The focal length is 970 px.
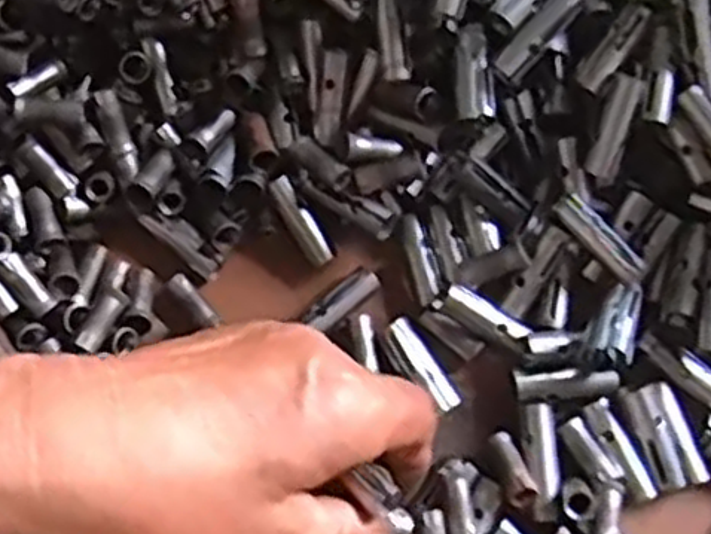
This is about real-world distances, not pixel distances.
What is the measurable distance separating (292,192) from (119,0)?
0.317 feet

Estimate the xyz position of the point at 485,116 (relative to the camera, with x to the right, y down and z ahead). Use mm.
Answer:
(46, -54, 347)

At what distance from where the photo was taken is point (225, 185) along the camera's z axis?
0.355m

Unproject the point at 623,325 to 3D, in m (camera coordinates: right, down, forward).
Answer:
(0.094, 0.020, 0.348)

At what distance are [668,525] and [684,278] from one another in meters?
0.088

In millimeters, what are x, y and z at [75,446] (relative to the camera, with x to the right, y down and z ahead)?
(-71, 45, 243)

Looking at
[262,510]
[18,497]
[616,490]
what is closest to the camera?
[18,497]

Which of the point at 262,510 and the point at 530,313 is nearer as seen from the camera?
the point at 262,510

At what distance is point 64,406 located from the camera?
25.2cm

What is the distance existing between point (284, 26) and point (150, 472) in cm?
19.1

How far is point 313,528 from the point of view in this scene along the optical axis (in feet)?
0.934

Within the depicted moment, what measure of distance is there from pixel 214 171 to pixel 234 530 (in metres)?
0.143

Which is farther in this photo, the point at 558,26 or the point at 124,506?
the point at 558,26

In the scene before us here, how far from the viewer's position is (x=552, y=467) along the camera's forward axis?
346 mm

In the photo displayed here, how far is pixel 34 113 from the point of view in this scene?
1.141 ft

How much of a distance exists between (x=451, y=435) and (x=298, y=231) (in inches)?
3.69

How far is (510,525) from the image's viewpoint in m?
0.342

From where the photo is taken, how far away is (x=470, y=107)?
1.131ft

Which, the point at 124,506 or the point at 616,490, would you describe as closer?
the point at 124,506

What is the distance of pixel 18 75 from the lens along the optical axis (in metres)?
0.356

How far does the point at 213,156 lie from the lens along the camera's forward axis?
357 millimetres

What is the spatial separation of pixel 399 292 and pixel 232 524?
13.2 cm

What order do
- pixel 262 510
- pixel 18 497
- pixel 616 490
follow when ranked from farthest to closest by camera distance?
pixel 616 490 > pixel 262 510 > pixel 18 497
